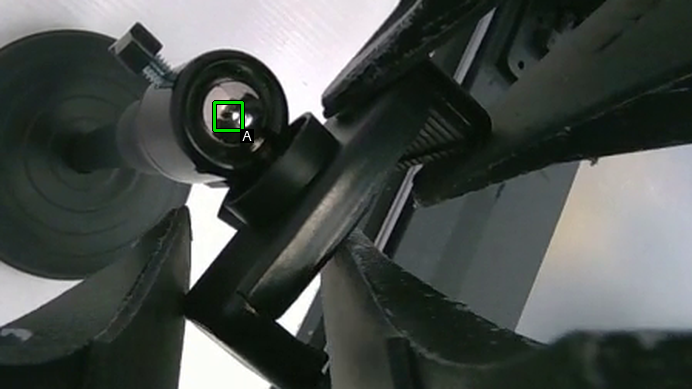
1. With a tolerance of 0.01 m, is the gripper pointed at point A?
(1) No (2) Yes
1
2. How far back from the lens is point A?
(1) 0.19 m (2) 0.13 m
2
